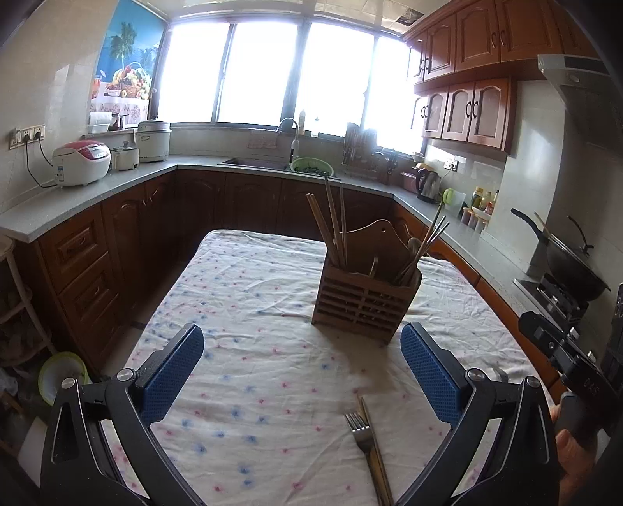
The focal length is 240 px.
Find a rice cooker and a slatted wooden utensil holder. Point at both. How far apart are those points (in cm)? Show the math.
Rice cooker: pixel (152, 132), depth ~ 124.6 cm
Slatted wooden utensil holder: pixel (358, 303), depth ~ 35.7 cm
Gap across the image ~ 141.3 cm
Depth gap = 124.6 - 35.7 = 88.9 cm
Distance = sqrt(gap across the image**2 + depth gap**2) = sqrt(141.3**2 + 88.9**2) = 166.9 cm
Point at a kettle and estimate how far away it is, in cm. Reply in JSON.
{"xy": [427, 180], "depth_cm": 144.4}
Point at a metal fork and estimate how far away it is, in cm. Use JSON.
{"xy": [362, 431], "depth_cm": 22.4}
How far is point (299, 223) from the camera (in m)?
1.540
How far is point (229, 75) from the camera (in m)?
1.674
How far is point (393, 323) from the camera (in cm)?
35.7
